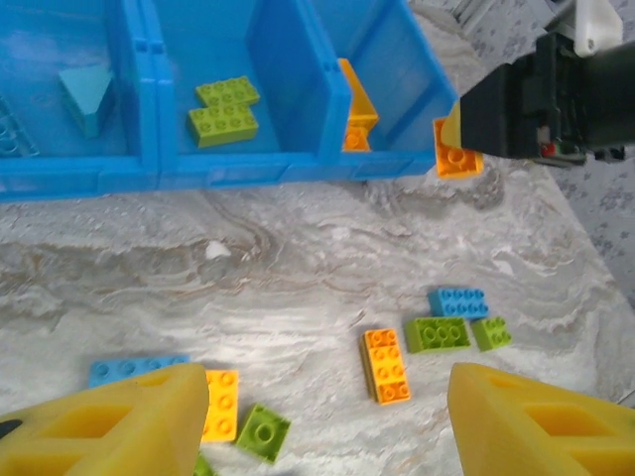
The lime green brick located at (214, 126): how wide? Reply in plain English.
roughly 1.3 inches
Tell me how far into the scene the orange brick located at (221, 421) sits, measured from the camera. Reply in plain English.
Around 10.8 inches.
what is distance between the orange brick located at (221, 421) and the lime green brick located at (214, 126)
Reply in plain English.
Around 10.4 inches.
